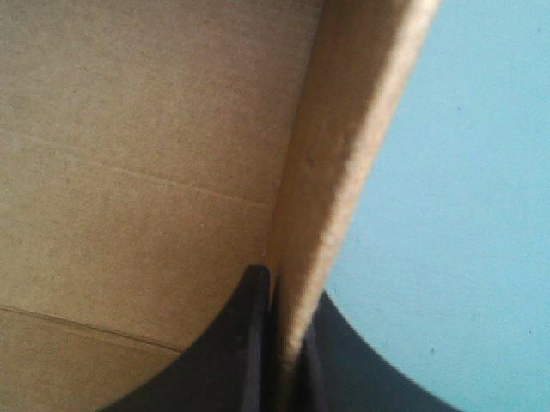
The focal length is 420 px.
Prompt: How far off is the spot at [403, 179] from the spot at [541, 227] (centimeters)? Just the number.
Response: 10.1

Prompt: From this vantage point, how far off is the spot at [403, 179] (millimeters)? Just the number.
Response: 299

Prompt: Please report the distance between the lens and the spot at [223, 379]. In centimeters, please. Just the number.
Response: 6.8

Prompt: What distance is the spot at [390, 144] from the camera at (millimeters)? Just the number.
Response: 301

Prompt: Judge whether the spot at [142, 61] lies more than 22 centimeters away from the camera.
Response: No

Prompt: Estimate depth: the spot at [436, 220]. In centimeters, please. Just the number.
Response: 29.7

